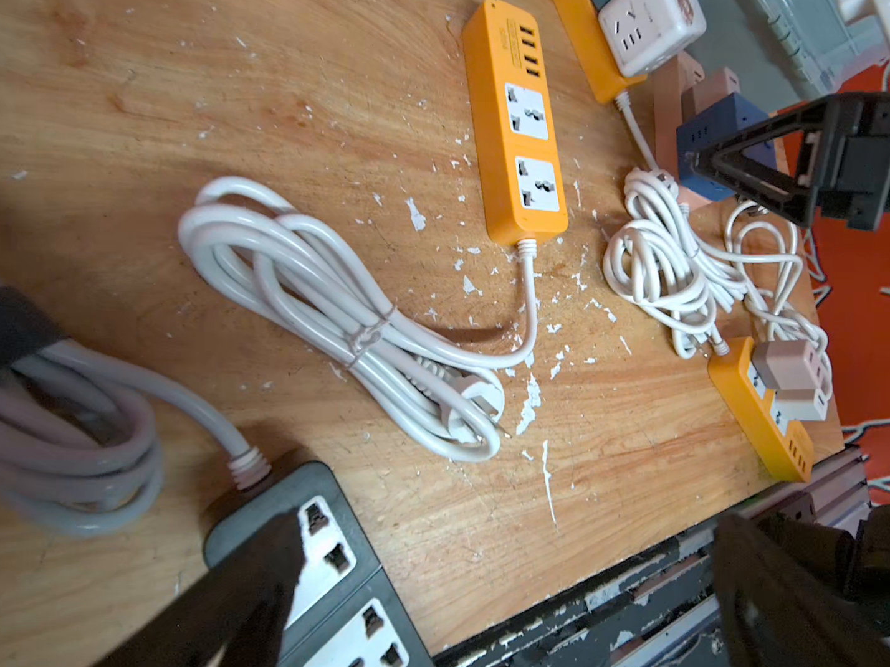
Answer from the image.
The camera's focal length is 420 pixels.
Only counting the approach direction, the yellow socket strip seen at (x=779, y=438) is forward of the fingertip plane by 238 millimetres.
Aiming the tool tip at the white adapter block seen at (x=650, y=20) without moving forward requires 114 millimetres right and 119 millimetres up.
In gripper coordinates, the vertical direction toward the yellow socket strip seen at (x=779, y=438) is down.
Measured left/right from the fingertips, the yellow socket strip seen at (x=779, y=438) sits 266 millimetres right.
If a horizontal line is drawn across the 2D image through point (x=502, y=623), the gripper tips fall above it.
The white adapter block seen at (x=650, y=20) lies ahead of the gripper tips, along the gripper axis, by 310 millimetres.
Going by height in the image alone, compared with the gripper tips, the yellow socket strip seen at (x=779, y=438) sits higher.
